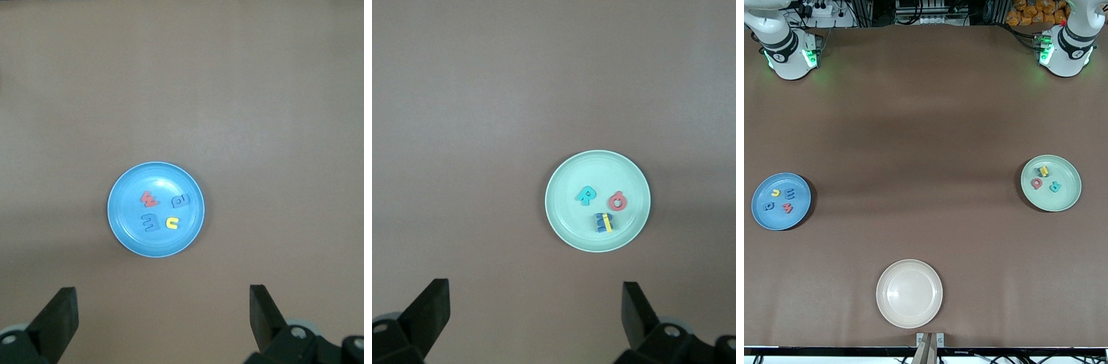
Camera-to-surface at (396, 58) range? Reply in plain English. Somewhere near 0.565 meters.
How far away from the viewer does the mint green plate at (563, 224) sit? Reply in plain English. About 0.586 meters from the camera.
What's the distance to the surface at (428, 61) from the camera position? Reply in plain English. Maybe 0.562 meters.
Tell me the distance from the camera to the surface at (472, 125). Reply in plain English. About 0.576 meters from the camera.
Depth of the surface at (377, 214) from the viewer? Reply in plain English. 0.618 meters.
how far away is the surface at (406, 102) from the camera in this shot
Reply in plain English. 0.577 meters from the camera.
